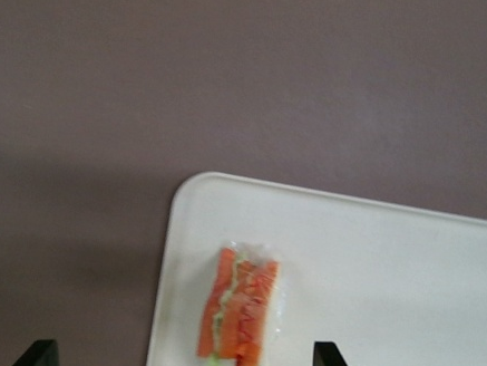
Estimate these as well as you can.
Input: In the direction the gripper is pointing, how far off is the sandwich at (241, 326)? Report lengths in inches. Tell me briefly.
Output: Still 6.8 inches.
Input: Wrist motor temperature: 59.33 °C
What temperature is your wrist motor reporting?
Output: My wrist motor is reporting 59.33 °C.
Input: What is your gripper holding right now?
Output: Nothing.
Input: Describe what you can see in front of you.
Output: A white tray with rounded corners sits on a plain brownish-grey surface. On it is an orange and white item in clear wrapping that looks like a sandwich. Two dark gripper tips show at the bottom edge of the view.
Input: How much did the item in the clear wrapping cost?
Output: Can't tell from the photo.
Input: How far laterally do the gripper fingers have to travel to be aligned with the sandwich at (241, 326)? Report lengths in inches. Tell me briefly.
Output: From here, 1.1 inches to the right.
